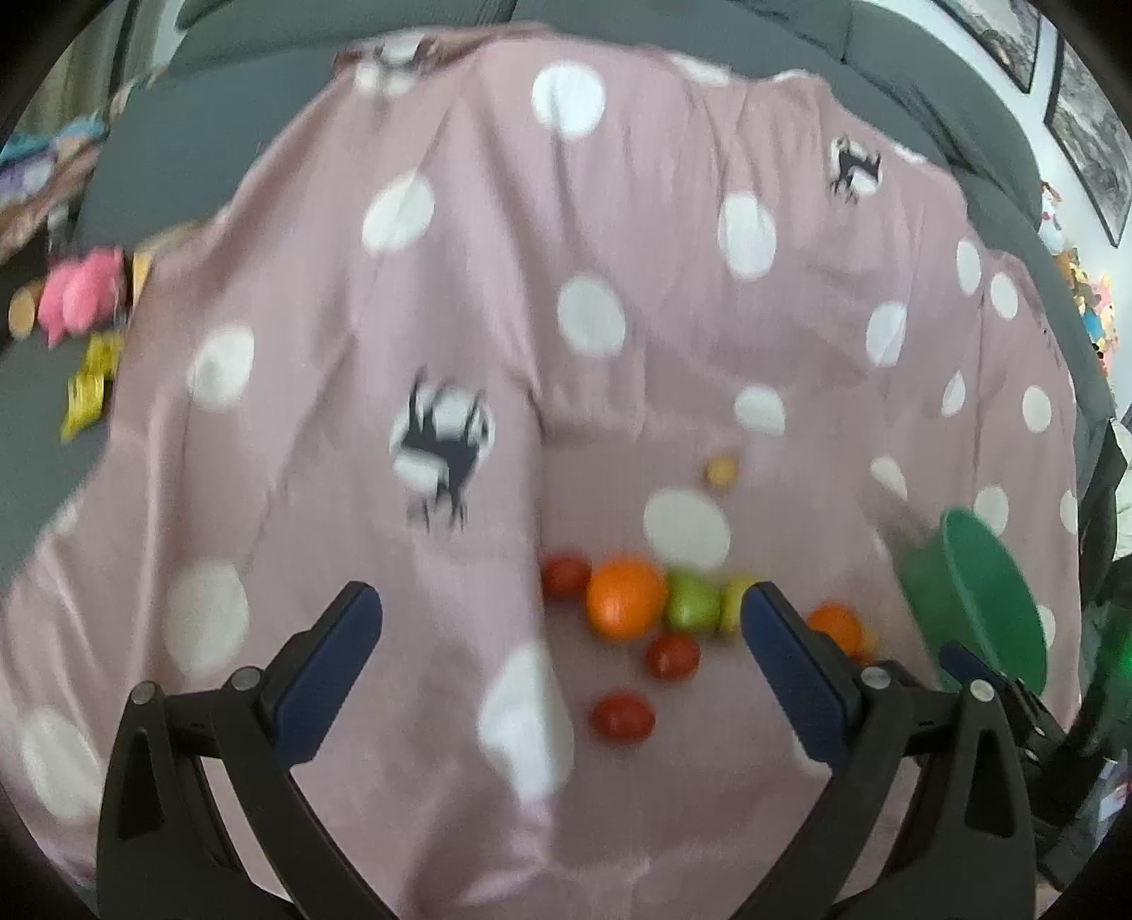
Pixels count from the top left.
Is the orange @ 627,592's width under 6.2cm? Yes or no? Yes.
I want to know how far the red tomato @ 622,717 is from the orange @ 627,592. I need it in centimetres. 6.2cm.
